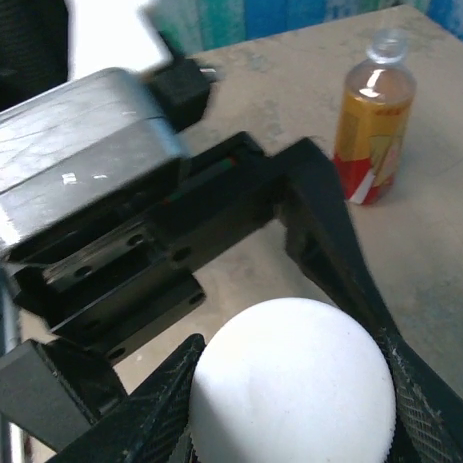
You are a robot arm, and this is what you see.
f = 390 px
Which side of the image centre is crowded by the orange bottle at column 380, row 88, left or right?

Right

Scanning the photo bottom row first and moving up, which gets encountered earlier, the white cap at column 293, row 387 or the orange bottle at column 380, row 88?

The white cap

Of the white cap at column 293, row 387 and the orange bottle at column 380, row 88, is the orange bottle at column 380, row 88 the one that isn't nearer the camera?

Yes

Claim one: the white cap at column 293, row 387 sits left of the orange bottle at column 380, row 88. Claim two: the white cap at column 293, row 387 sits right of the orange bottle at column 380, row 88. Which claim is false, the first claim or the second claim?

The second claim

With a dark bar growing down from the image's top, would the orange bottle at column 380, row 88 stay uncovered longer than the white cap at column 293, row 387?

No

